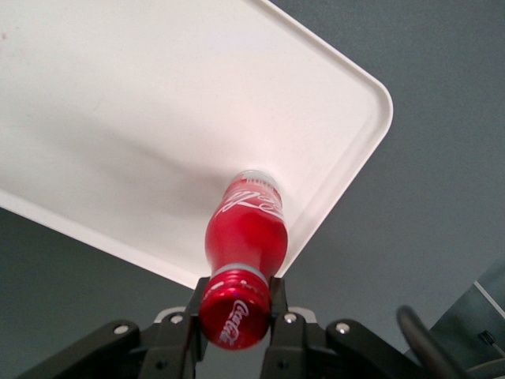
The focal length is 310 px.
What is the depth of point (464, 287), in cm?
32.6
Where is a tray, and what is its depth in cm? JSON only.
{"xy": [186, 106], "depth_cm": 23.2}
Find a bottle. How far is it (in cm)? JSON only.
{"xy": [246, 236], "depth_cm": 16.0}
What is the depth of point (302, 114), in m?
0.241
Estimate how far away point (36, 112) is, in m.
0.226
